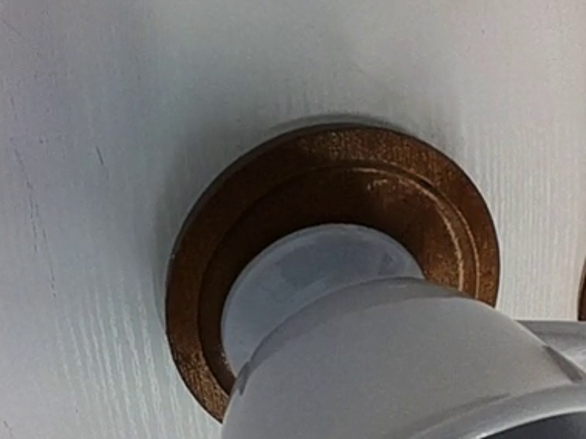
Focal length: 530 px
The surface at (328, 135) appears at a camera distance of 0.146 meters.
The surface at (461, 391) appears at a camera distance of 0.067 meters.
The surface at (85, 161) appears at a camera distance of 0.140 meters.
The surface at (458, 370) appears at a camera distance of 0.073 meters.
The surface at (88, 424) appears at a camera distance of 0.160 meters.
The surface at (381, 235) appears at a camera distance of 0.154 meters.
